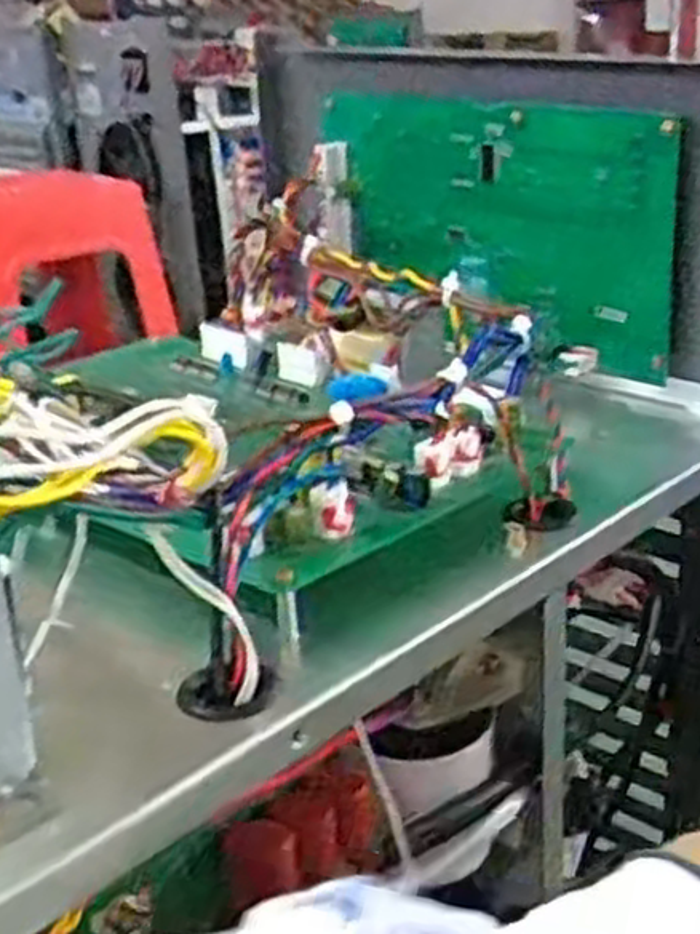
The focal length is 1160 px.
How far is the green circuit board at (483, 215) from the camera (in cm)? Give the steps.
Edge pixels: (322, 136), (683, 136)
Actual span ≈ 19.2 cm
Span in pixels = 683 − 322 = 361 px
Distance from the camera = focal length × actual span / span in pixels = 1160 × 19.2 / 361 = 61.7 cm
